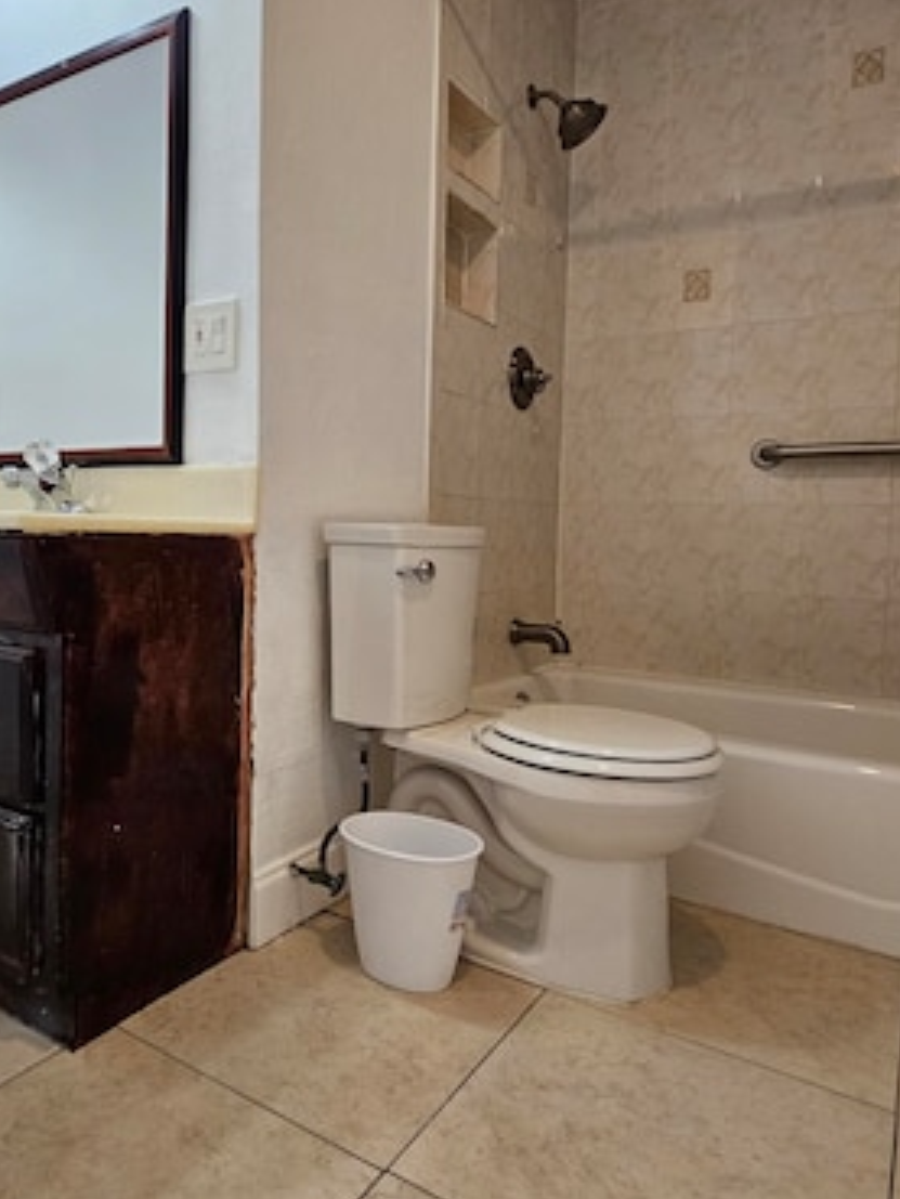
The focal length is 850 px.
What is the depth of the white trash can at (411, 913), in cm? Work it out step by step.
Edges: (411, 812), (411, 992)
True size ~ 28.0 cm
Size in pixels = 992 - 812 = 180 px
Distance = focal length * true size / size in pixels = 850 * 28.0 / 180 = 132.2 cm
